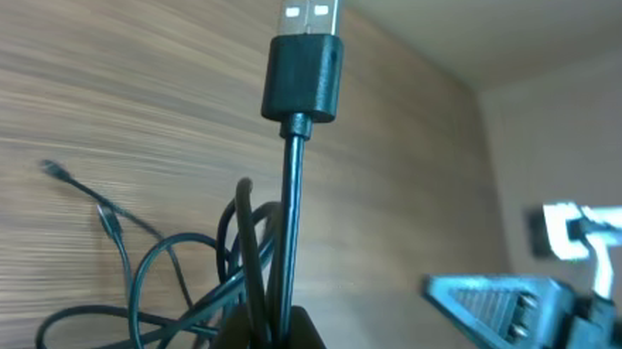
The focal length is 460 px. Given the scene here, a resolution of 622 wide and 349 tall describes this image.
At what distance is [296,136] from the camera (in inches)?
3.55

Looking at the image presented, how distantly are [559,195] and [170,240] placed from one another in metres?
0.796

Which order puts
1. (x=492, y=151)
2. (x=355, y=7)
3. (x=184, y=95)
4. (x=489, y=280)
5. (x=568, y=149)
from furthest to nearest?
(x=492, y=151)
(x=568, y=149)
(x=355, y=7)
(x=184, y=95)
(x=489, y=280)

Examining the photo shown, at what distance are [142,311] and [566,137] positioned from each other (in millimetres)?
851

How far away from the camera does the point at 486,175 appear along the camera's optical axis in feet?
3.045

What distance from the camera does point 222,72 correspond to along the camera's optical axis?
42.0 centimetres

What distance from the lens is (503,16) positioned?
73.0 cm

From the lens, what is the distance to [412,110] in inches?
28.56

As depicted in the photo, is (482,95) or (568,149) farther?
(482,95)

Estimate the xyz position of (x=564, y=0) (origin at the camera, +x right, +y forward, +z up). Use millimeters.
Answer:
(377, 708, 260)

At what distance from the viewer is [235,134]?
416 millimetres

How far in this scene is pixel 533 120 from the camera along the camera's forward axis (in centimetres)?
93.6

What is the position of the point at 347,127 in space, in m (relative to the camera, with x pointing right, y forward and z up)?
(0.043, 0.567, 0.057)

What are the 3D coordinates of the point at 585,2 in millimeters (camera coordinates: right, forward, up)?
(413, 718, 261)

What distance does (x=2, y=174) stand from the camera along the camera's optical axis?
257mm

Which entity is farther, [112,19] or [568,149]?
[568,149]

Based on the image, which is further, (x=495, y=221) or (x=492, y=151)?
(x=492, y=151)

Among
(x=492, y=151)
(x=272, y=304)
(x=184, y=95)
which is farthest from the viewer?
(x=492, y=151)

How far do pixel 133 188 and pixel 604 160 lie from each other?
840 millimetres

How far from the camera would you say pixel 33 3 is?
11.49 inches

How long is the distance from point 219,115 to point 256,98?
56 mm

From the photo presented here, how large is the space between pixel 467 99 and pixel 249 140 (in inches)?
25.17

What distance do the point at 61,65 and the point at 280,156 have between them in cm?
22.0
